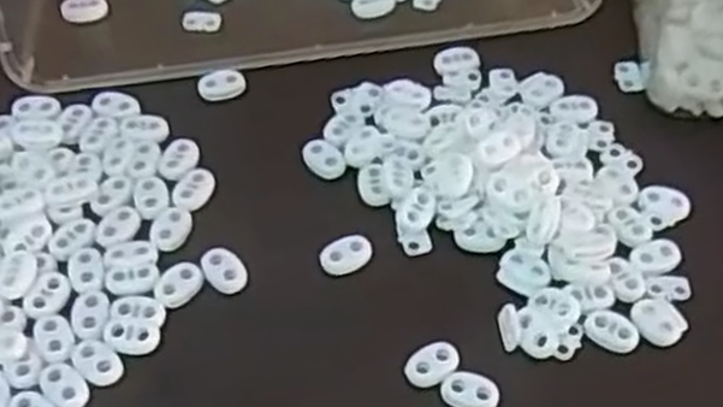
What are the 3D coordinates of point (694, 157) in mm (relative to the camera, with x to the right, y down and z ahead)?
(156, -21, 450)

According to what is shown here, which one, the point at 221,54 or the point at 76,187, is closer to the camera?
the point at 76,187

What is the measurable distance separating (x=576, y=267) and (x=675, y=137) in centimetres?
10.3

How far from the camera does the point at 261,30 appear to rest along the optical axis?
1.638ft

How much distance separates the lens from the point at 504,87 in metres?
0.476

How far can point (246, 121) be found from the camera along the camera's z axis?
46.2cm

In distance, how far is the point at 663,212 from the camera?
0.426 m

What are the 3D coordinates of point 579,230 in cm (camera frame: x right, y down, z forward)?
(9.3, 1.2, 40.9)

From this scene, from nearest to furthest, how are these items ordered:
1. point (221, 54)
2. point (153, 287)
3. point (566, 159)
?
1. point (153, 287)
2. point (566, 159)
3. point (221, 54)

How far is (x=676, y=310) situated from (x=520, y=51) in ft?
0.536

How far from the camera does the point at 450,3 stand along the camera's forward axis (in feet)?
1.689

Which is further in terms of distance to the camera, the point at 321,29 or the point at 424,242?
the point at 321,29

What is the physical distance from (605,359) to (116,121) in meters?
0.249

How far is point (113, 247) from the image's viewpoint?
1.348ft

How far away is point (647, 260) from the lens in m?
0.408

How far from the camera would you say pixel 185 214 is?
16.70 inches

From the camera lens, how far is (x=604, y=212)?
1.386 ft

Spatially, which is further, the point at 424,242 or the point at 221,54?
the point at 221,54

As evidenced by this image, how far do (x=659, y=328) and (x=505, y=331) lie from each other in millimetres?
64

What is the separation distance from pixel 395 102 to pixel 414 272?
8.9 centimetres

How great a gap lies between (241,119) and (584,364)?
0.198 meters

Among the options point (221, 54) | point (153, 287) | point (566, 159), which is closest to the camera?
point (153, 287)

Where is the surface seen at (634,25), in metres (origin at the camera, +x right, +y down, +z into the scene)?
(0.141, -0.090, 0.503)
